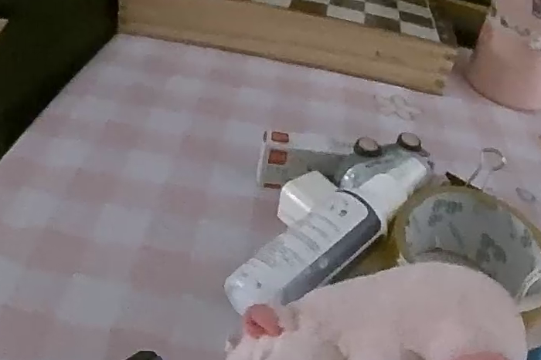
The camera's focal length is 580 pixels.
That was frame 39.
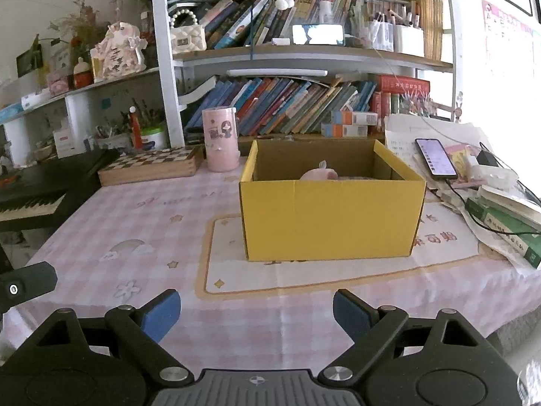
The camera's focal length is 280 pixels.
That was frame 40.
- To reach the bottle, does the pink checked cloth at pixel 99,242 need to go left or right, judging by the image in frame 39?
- Right
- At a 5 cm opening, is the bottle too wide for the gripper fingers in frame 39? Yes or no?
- No
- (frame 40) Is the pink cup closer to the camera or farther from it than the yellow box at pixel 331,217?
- Farther
